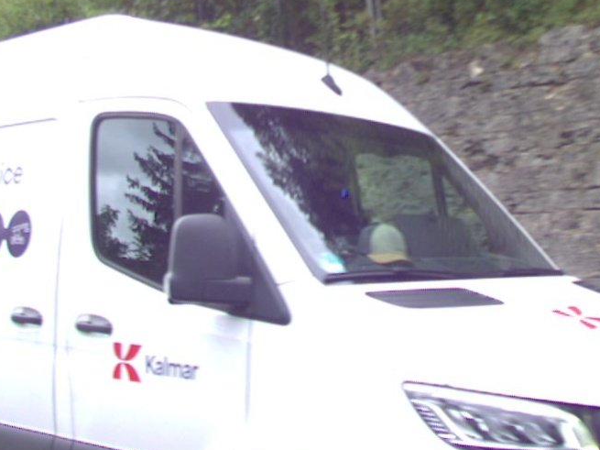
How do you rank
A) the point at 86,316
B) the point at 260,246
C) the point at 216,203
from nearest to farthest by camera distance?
the point at 86,316 < the point at 260,246 < the point at 216,203

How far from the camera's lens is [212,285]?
4234 mm

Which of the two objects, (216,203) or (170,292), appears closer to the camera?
(170,292)

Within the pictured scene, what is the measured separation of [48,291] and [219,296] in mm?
740

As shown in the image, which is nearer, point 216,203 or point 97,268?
point 97,268

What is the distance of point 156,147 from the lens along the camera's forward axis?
5315 millimetres

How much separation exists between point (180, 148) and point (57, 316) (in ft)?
5.94

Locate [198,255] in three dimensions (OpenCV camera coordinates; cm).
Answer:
(-48, 14, 431)

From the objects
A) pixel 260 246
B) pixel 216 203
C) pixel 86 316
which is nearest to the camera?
pixel 86 316

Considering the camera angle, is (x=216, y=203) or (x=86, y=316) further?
(x=216, y=203)

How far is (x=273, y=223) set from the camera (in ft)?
18.2

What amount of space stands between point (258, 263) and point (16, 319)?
129 cm

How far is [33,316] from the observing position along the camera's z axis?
13.2 feet

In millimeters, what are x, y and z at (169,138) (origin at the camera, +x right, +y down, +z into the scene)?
(-773, -495, 5487)

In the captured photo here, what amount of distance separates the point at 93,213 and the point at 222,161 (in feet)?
6.15

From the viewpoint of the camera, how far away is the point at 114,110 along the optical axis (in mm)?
5440

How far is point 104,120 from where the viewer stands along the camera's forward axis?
525 cm

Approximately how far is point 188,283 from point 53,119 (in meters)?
1.41

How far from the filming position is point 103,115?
5230 mm

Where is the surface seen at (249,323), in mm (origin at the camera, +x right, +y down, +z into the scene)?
(-213, 407, 3883)

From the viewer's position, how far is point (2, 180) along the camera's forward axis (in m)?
4.45

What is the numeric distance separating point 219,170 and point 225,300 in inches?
70.9

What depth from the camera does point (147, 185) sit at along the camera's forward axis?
6.24 m
